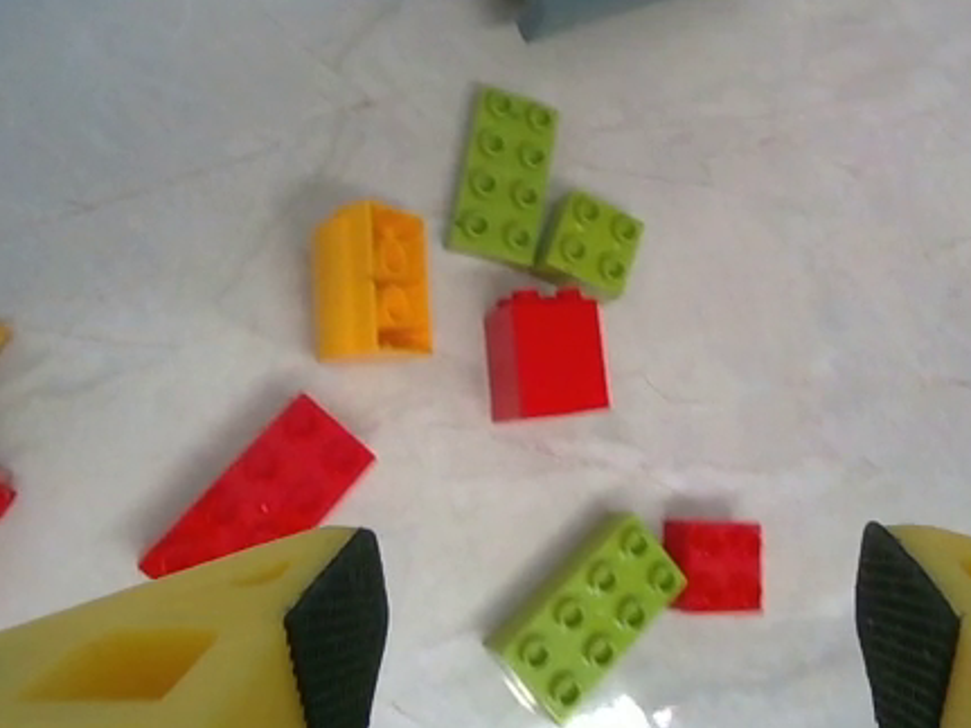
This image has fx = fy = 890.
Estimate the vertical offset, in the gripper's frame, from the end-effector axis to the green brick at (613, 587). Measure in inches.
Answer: The gripper's vertical error to the green brick at (613, 587), expressed in its own frame, is 6in down.
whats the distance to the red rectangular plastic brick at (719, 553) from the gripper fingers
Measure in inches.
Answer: Distance is 9in.
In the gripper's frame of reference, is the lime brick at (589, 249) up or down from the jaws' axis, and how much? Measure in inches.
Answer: The up/down move of the end effector in its own frame that lines it up with the lime brick at (589, 249) is 3in down.
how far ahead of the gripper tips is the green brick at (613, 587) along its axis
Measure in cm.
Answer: Still 14cm.
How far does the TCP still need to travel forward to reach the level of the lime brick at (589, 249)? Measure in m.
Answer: 0.22m ahead.
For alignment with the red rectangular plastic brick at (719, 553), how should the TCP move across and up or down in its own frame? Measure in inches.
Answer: The gripper should go 1in to the right and 7in down.
